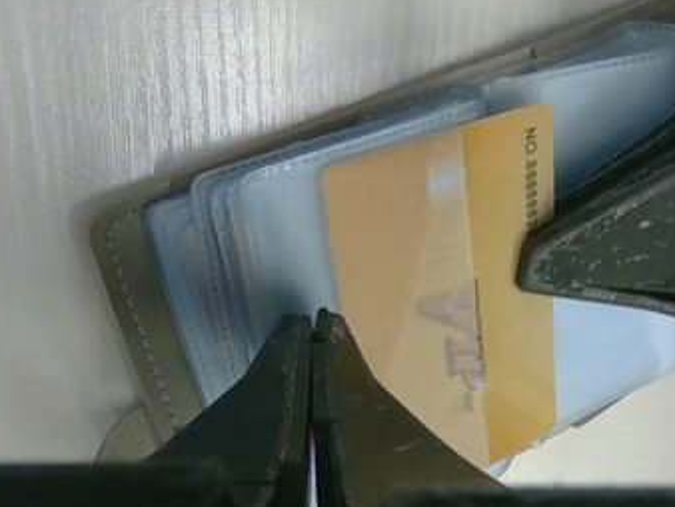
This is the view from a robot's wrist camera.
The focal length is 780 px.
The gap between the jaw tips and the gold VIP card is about 1.4 inches.
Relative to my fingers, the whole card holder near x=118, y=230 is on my left.
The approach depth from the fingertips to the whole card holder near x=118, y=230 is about 0.3 inches.
